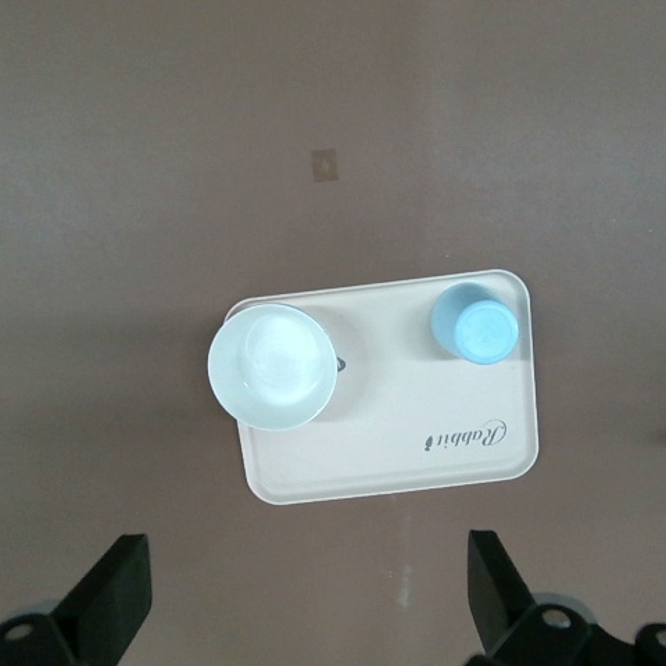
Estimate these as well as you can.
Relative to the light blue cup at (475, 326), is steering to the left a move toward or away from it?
away from
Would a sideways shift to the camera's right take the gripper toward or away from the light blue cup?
toward
